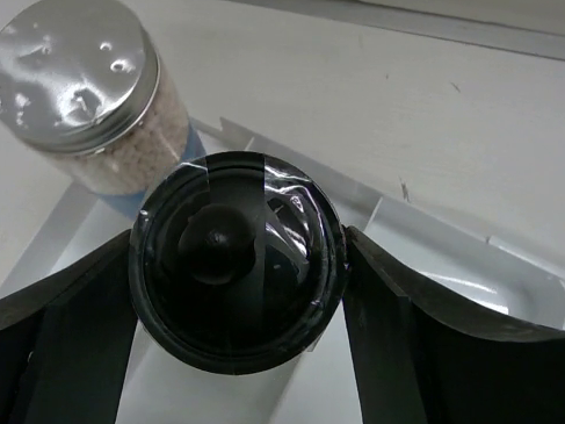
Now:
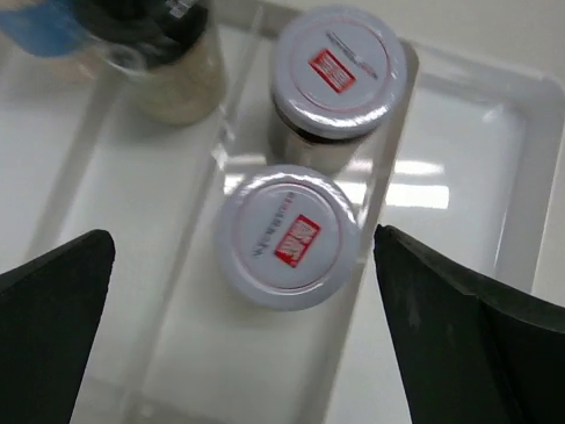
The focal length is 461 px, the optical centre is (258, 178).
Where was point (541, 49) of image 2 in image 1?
out of view
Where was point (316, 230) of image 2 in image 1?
out of view
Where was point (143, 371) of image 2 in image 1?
out of view
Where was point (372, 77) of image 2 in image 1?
hidden
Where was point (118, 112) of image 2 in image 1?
hidden
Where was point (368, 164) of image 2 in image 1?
hidden
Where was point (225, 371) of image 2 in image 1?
out of view
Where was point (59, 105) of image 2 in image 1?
hidden
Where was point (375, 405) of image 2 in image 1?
out of view
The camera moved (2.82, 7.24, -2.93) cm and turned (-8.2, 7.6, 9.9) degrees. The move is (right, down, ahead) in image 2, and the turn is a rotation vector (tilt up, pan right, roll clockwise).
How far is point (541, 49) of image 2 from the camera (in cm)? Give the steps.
Match in image 1: out of view, so can't triangulate
Depth by eye ≈ 31.3 cm
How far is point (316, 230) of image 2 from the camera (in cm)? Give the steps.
Match in image 1: out of view, so can't triangulate
Depth by eye ≈ 18.7 cm
